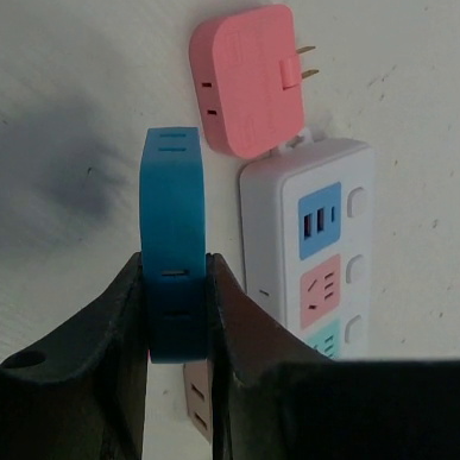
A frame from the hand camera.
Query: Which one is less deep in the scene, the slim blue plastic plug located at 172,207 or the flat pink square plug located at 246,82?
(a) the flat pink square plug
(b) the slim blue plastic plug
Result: b
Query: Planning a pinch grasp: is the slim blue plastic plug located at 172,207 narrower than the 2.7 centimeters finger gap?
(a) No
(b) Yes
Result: b
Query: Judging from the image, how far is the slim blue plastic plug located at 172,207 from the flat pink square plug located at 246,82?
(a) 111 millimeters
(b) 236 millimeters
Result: a
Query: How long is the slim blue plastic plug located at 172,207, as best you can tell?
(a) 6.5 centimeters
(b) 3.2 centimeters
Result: a
